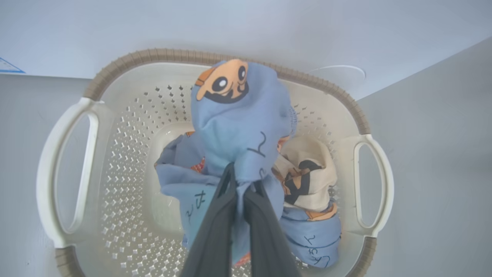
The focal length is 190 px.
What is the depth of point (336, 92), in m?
0.204
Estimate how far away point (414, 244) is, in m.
0.315
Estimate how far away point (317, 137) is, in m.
0.251
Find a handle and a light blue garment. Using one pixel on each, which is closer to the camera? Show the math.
Handle: pixel (59, 234), depth ≈ 12.2 cm
Light blue garment: pixel (313, 236), depth ≈ 18.3 cm
Depths: 12.2 < 18.3
Closer: handle
